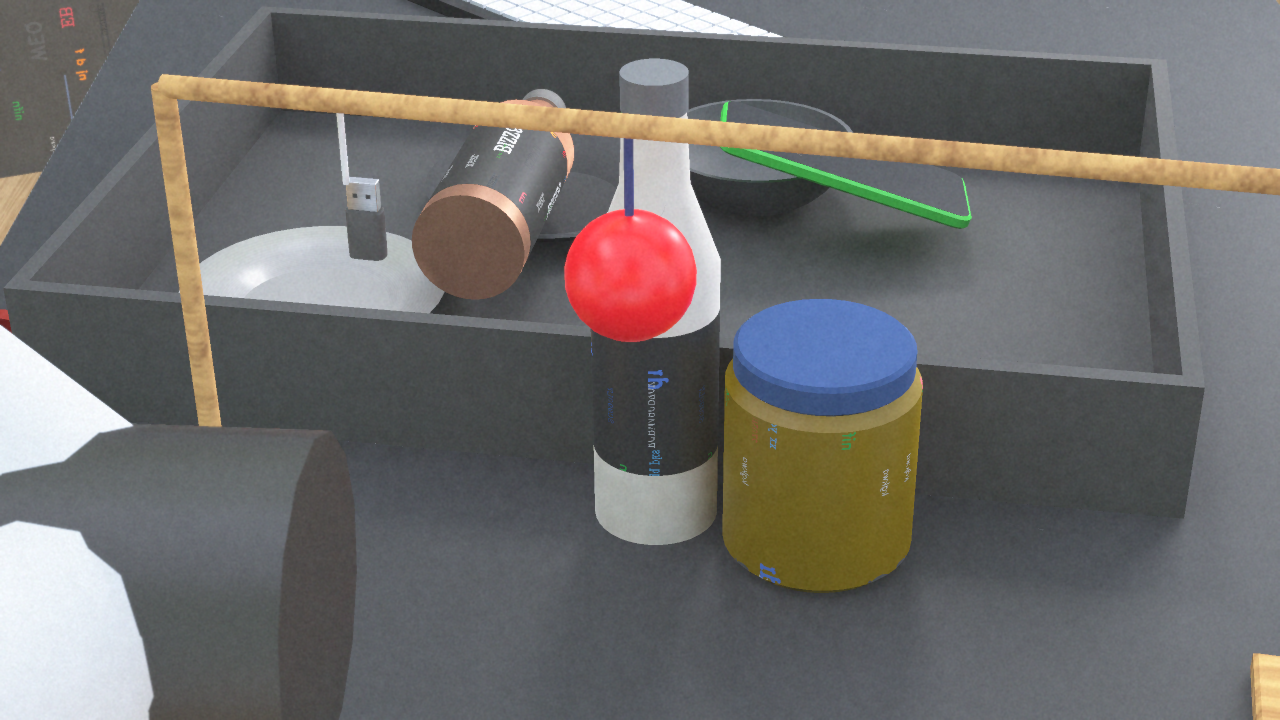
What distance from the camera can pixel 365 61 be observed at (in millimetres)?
1374

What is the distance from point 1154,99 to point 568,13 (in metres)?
0.480

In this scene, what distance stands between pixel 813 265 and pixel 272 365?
342 millimetres

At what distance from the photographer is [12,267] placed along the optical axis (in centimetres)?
121.7

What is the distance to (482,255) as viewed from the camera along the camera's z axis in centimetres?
111.5

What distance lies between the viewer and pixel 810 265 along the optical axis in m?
1.205

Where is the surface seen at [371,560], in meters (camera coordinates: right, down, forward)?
(-0.127, 0.095, 0.962)

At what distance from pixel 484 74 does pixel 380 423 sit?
39.3 cm

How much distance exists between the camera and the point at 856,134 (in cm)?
71.2

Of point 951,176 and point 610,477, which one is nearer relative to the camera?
point 610,477

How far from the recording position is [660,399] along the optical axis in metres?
0.929

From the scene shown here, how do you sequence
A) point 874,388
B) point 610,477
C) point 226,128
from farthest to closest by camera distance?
1. point 226,128
2. point 610,477
3. point 874,388

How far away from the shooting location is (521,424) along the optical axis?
3.368 ft

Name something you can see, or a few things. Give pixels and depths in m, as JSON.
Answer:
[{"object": "plug", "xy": [365, 220], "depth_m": 0.772}, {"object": "jar", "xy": [821, 445], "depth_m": 0.889}]

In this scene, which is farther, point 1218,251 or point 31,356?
point 1218,251

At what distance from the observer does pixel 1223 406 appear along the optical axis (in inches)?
42.26

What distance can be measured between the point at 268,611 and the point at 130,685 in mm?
32

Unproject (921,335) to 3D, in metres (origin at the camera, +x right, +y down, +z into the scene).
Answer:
(0.157, -0.014, 1.134)
